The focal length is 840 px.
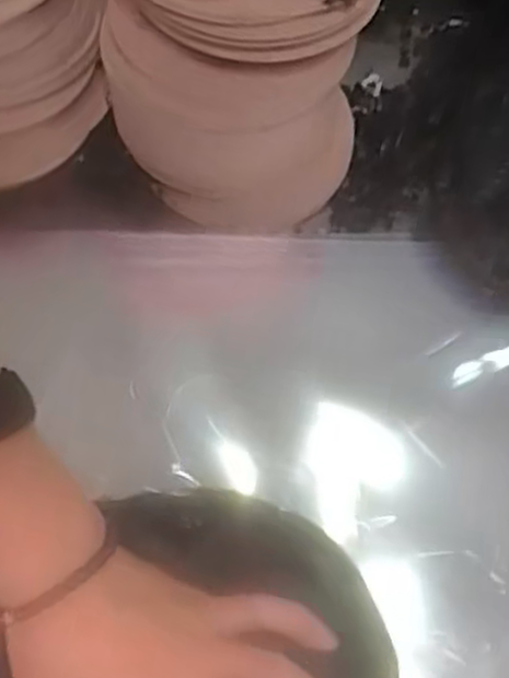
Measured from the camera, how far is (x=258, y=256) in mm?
530

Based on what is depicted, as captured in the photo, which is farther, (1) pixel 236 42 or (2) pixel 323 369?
(2) pixel 323 369

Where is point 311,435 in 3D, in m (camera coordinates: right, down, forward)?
(0.034, 0.059, 0.509)

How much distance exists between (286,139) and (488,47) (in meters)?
0.208

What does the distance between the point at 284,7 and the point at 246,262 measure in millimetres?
163

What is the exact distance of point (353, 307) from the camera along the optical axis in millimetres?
516

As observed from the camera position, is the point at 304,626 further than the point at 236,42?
No

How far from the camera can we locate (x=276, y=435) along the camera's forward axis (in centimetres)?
50.7

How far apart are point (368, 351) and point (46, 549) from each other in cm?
24.1

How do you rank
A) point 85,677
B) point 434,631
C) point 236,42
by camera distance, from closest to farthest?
point 85,677, point 236,42, point 434,631

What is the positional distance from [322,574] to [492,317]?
20.7 cm

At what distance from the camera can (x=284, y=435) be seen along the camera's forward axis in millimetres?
508

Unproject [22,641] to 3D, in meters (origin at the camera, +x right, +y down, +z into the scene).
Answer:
(-0.092, 0.120, 0.334)

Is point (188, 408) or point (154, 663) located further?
point (188, 408)

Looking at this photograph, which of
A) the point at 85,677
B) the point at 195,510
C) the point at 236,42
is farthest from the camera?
the point at 236,42

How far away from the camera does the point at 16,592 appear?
0.334 m

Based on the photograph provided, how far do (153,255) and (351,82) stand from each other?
0.212 meters

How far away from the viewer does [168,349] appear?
50.7cm

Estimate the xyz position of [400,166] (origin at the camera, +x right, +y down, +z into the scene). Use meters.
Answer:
(0.099, -0.117, 0.571)

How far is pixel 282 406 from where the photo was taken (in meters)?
0.509

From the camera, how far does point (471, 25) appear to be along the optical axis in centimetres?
62.9

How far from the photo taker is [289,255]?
0.530m

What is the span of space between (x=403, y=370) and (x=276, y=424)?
0.083m
